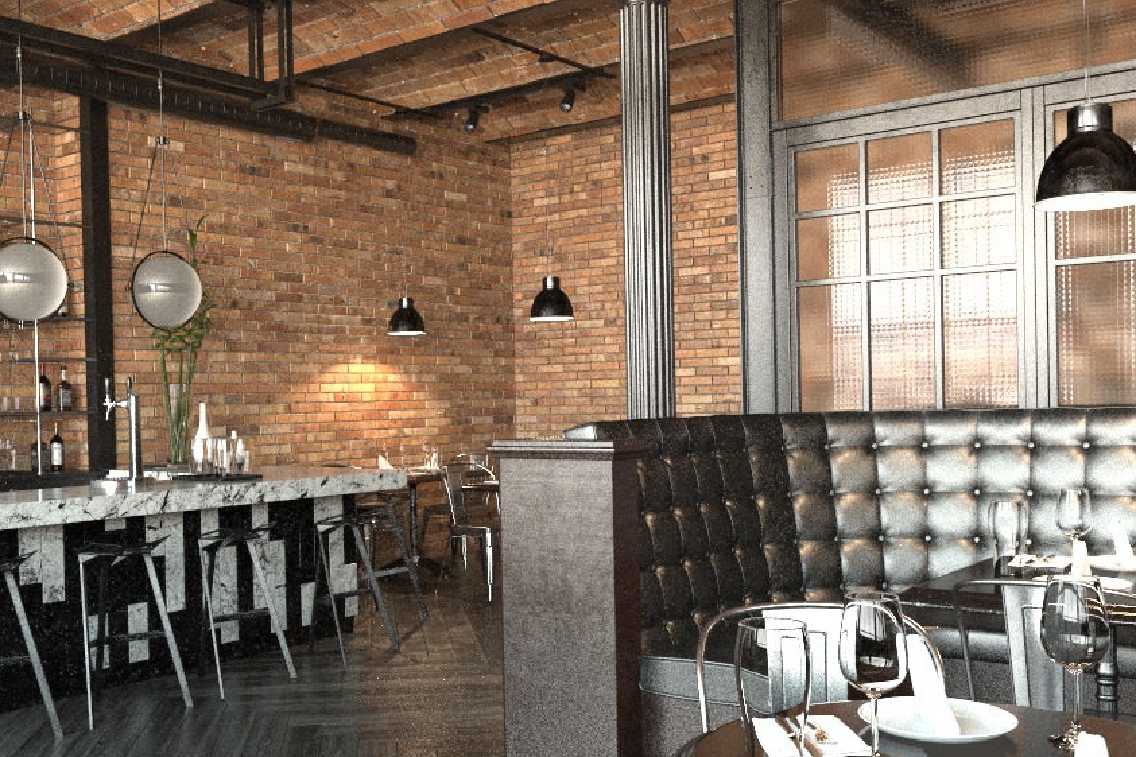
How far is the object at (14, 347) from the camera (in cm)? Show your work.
Edges: (11, 322), (12, 366)
True size ≈ 25.6 cm
Size in pixels = √((12 − 11)² + (366 − 322)²) = 44 px
Focal length ≈ 1200 px
Distance = focal length × true size ÷ size in pixels = 1200 × 25.6 ÷ 44 = 698.2 cm
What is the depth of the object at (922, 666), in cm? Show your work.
Edges: (907, 636), (1015, 728)
True size ≈ 22.0 cm
Size in pixels = √((1015 − 907)² + (728 − 636)²) = 142 px
Distance = focal length × true size ÷ size in pixels = 1200 × 22.0 ÷ 142 = 185.9 cm
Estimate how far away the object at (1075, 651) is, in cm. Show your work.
Edges: (1072, 577), (1072, 749)
True size ≈ 25.4 cm
Size in pixels = 749 − 577 = 172 px
Distance = focal length × true size ÷ size in pixels = 1200 × 25.4 ÷ 172 = 177.2 cm
